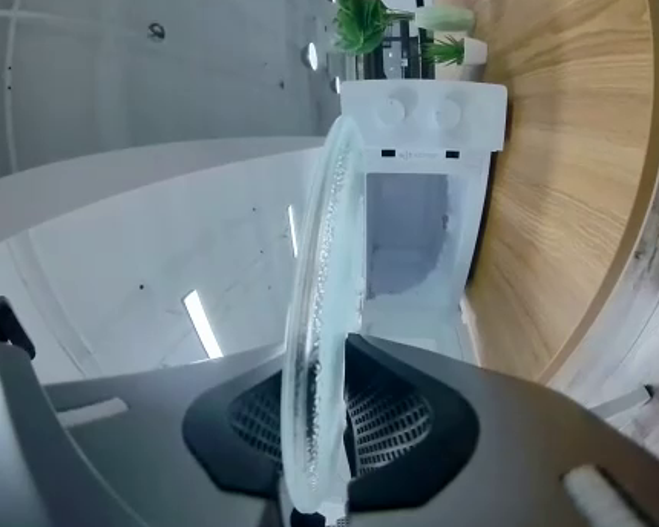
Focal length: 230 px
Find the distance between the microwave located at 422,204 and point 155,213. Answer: approx. 2912 mm
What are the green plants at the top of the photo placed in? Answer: Light-coloured pots
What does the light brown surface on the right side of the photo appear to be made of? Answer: It appears to be made of wood.
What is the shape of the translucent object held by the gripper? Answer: It appears to be a thin, round disc seen nearly edge-on.
